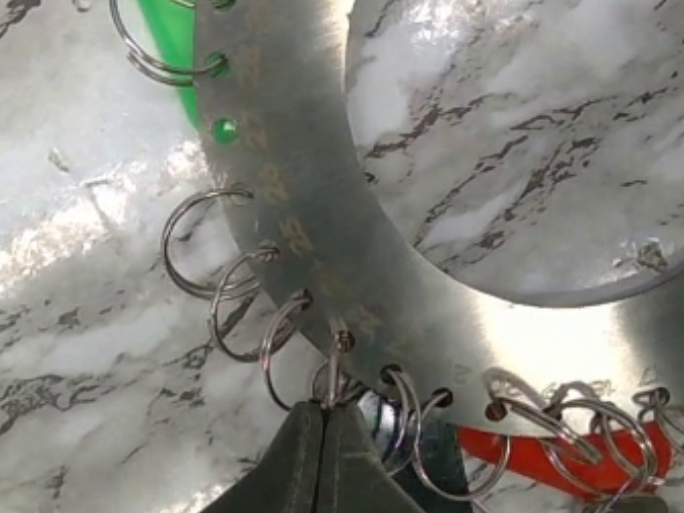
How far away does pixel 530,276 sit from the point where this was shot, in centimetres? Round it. 16 cm.
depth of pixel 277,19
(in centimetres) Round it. 15 cm.
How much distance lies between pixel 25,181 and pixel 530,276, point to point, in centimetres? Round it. 10 cm.
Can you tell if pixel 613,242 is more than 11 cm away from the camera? Yes.
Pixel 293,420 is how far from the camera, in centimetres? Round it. 13 cm.
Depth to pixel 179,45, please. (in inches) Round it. 6 in.
